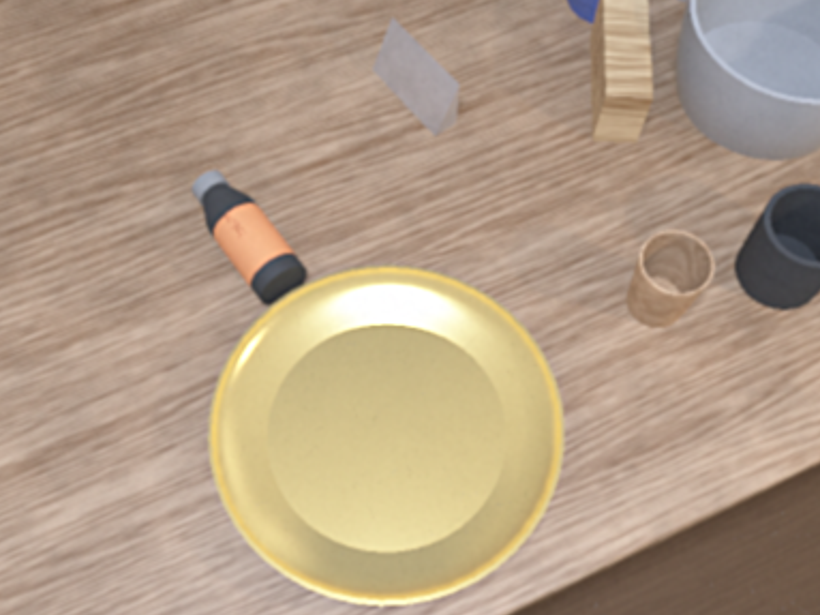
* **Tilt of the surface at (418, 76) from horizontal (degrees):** 66
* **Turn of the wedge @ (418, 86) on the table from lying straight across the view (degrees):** 52
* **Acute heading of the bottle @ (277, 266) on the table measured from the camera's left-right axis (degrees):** 54
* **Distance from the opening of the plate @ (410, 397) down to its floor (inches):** 0.9
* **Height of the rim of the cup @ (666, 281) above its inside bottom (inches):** 2.6
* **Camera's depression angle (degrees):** 64
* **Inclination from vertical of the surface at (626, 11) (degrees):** 90
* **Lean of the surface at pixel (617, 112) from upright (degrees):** 0
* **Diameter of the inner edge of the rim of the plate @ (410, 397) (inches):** 10.3
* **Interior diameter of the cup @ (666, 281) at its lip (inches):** 2.1
